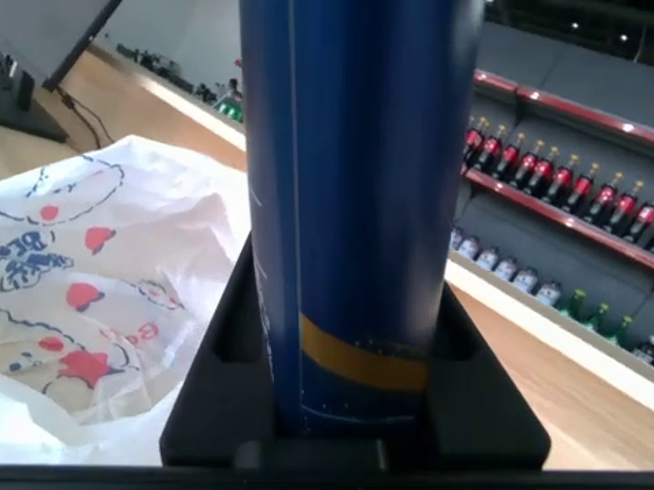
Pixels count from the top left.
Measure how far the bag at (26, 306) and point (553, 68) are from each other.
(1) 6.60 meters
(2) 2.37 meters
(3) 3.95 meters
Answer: (2) 2.37 meters
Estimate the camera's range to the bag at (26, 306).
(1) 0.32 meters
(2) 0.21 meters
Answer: (1) 0.32 meters
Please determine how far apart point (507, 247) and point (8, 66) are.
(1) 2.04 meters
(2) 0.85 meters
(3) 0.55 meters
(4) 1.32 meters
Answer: (1) 2.04 meters
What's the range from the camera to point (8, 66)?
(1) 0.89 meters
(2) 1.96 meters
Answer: (1) 0.89 meters
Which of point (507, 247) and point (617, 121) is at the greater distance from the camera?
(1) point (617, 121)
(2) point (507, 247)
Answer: (2) point (507, 247)
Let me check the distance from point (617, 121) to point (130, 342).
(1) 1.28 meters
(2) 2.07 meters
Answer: (2) 2.07 meters
